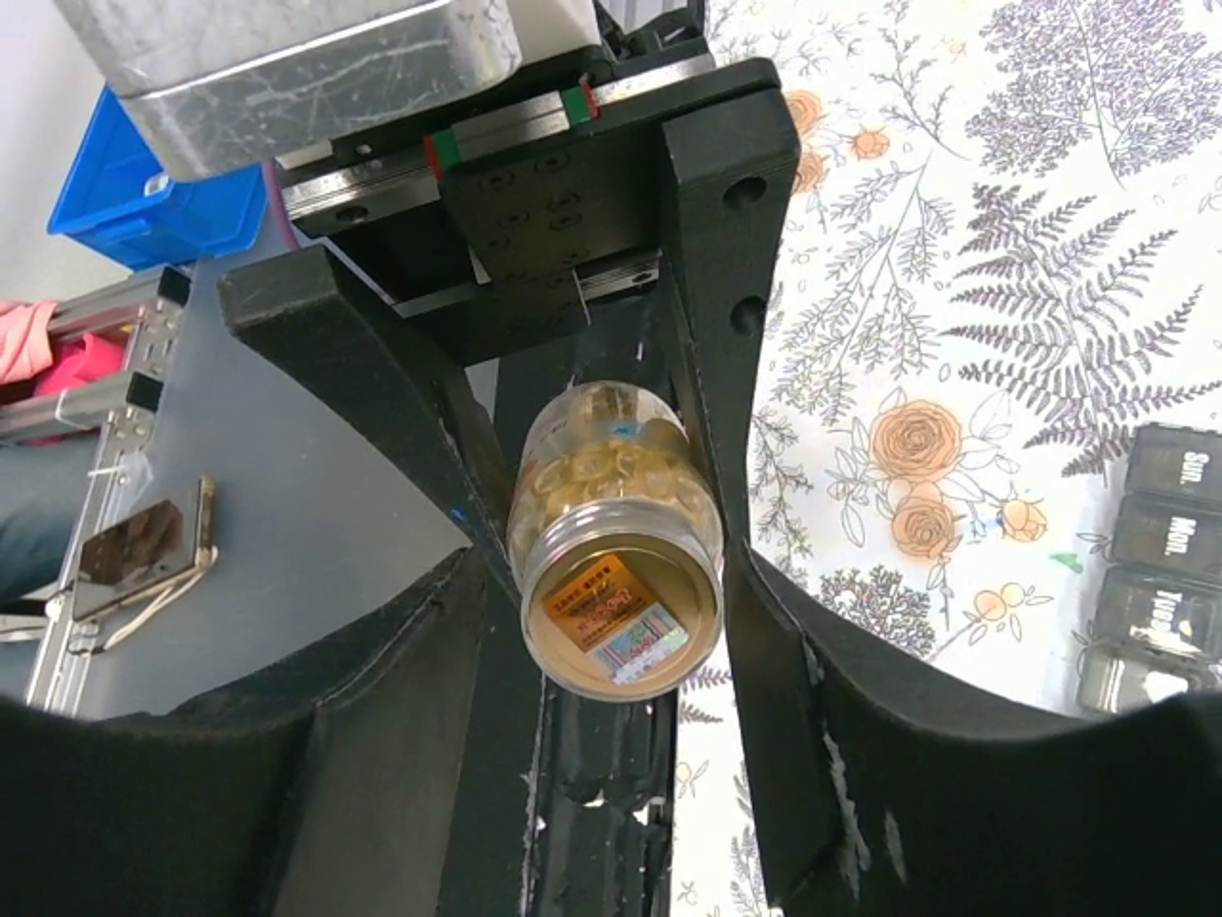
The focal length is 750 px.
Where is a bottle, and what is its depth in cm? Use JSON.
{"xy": [617, 543], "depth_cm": 14.2}
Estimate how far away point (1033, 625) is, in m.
0.302
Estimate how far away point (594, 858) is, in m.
0.359
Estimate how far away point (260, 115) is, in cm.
7.6
